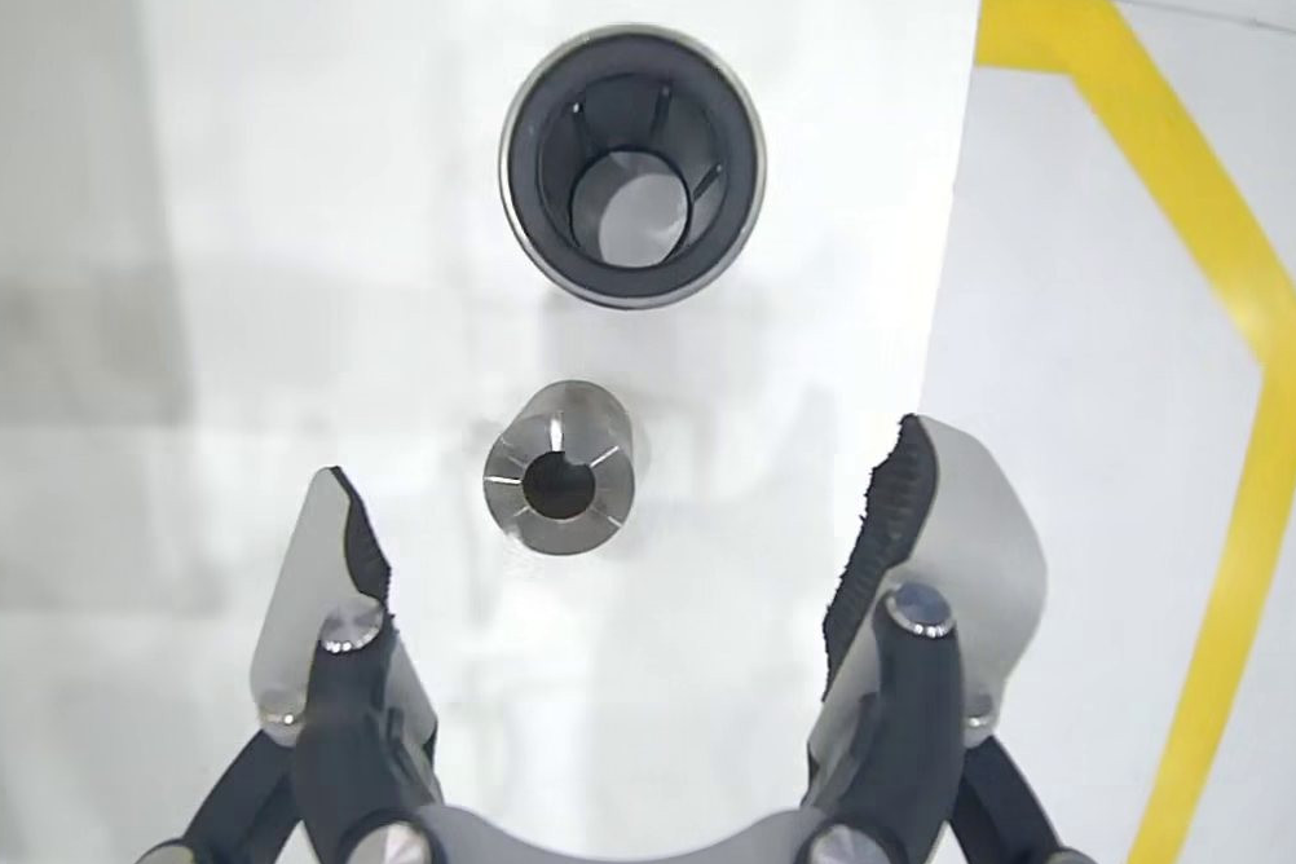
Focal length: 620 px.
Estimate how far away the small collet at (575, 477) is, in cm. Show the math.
Real span ≈ 3.7 cm
Edge pixels: (510, 423), (625, 519)
Span in the image = √((625 - 510)² + (519 - 423)²) = 150 px
Depth = focal length × real span / span in the image = 620 × 3.7 / 150 = 15.3 cm
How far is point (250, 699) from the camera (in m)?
0.225
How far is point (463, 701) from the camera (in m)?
0.225
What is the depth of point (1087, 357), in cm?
80.0
